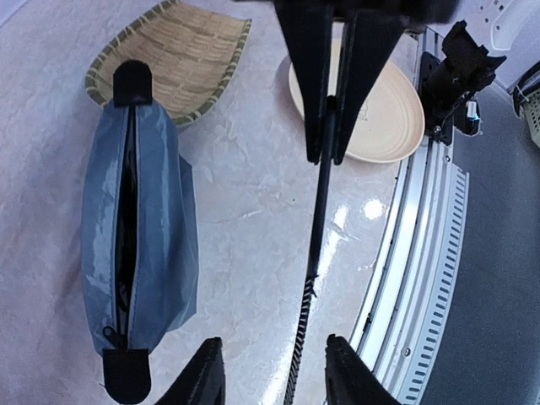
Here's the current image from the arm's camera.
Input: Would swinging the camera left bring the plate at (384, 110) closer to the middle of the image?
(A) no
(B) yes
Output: A
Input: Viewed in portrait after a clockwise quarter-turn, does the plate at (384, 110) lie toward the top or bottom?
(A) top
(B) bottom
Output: B
